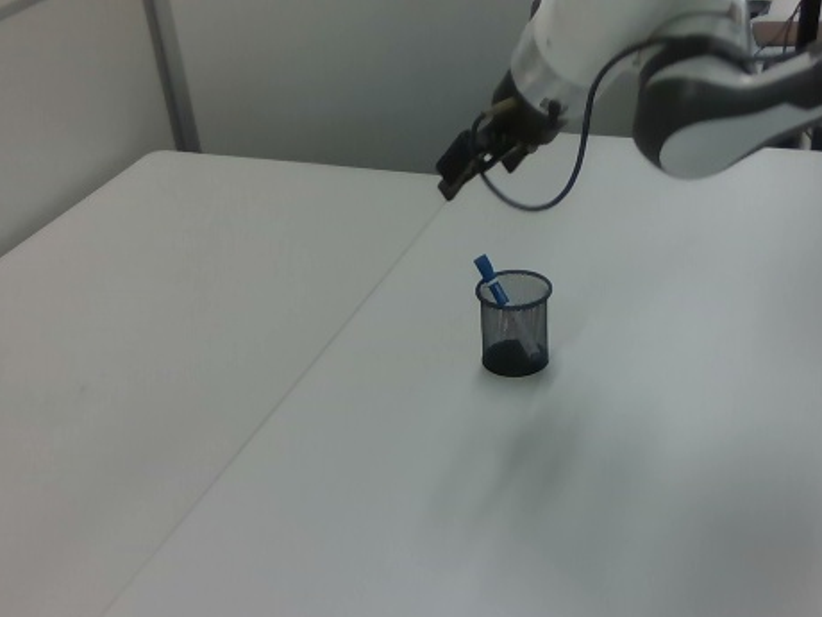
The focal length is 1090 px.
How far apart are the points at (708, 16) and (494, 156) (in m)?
0.25
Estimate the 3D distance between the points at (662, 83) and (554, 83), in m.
0.10
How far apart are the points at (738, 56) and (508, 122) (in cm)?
22.4
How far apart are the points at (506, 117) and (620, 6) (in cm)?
18.1
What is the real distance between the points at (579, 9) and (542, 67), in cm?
7.1
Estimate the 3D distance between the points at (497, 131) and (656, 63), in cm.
18.4
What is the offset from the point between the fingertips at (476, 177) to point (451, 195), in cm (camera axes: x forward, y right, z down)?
-3.4, -2.7, 2.6
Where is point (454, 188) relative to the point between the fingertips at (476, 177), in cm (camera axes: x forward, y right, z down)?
-4.3, -2.3, 2.1
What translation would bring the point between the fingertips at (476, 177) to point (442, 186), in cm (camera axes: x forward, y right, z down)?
-3.7, -3.6, 1.8
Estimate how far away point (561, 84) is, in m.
0.95
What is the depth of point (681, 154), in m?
0.89
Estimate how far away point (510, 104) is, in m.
1.01
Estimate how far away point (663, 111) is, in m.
0.88
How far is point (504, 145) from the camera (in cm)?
106.9
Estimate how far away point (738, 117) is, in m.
0.87
